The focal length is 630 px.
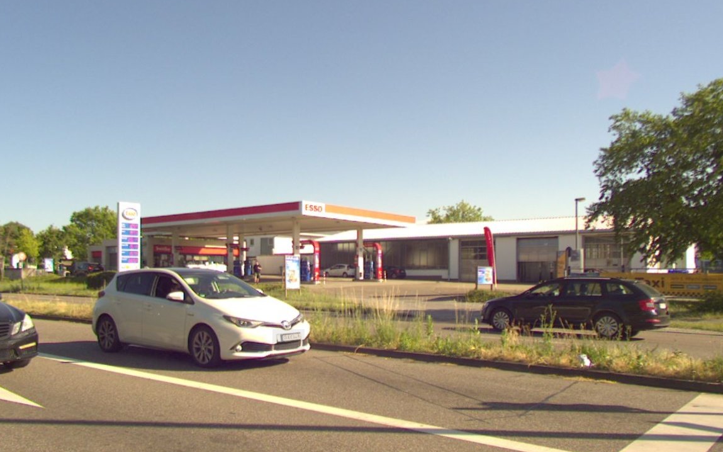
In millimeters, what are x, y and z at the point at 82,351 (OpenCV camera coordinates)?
(-4949, 2161, 10675)

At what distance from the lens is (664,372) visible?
8.10m

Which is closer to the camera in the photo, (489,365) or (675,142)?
(489,365)

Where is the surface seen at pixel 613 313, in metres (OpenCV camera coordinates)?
(5.91, 2.03, 15.31)

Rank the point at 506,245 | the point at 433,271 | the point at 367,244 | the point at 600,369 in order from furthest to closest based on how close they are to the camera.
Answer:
the point at 367,244 → the point at 433,271 → the point at 506,245 → the point at 600,369

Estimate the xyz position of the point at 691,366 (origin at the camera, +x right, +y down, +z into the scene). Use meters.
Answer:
(4.02, 1.69, 8.02)

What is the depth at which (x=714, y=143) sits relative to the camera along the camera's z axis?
23.0 meters

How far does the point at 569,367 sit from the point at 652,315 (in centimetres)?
727

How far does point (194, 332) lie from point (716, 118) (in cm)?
2158

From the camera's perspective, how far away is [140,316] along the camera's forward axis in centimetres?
977

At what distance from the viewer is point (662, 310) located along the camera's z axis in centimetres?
1474

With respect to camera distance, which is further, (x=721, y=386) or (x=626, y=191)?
(x=626, y=191)

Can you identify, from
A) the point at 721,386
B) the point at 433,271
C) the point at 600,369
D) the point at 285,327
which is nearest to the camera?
the point at 721,386

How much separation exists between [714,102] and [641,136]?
100 inches

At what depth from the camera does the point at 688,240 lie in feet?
74.9

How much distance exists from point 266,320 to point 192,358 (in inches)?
68.9

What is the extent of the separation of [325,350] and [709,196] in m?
18.2

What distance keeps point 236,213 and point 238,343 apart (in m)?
42.0

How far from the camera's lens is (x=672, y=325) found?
47.9ft

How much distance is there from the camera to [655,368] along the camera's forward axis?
8.20 m

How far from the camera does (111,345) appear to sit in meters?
10.3

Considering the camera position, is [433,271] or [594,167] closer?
[594,167]

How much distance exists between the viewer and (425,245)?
6638 centimetres
